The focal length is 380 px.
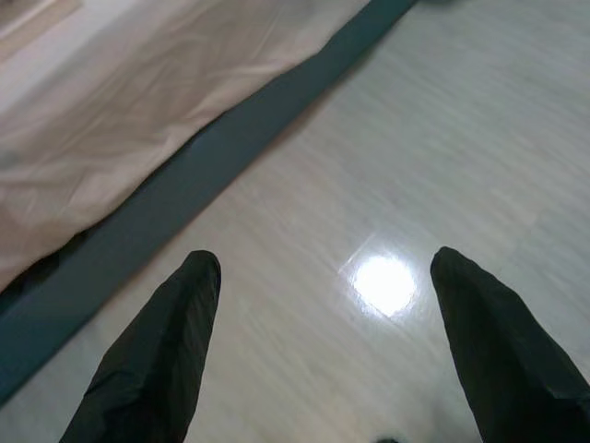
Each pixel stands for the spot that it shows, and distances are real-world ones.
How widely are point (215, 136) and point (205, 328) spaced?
1.985 ft

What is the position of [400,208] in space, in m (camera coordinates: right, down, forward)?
(0.222, -0.027, 0.809)

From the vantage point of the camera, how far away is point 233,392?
2.316ft

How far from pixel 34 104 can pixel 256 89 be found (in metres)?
0.323

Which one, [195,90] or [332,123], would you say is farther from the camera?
[332,123]

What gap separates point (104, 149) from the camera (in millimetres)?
495

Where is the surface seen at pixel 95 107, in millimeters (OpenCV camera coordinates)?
(-243, -137, 453)

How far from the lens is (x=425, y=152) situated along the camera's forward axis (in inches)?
33.62

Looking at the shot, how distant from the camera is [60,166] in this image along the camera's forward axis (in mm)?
453

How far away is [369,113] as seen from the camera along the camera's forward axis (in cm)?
89.3

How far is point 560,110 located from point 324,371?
793 mm

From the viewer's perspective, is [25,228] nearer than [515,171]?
Yes

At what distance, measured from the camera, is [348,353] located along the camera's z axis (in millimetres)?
703

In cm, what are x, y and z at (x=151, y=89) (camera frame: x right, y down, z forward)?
(-18.9, -17.1, 48.8)

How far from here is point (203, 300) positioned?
0.285 ft

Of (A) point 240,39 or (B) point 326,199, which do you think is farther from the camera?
(B) point 326,199

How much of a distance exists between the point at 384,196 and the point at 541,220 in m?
0.330

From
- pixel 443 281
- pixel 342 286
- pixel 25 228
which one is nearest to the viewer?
pixel 443 281

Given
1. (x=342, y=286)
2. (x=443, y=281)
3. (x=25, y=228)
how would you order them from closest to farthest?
(x=443, y=281), (x=25, y=228), (x=342, y=286)

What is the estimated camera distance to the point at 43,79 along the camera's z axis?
41.6 centimetres

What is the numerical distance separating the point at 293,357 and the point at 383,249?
27.9 cm

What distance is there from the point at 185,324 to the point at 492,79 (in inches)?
40.68

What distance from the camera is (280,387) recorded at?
2.285 feet
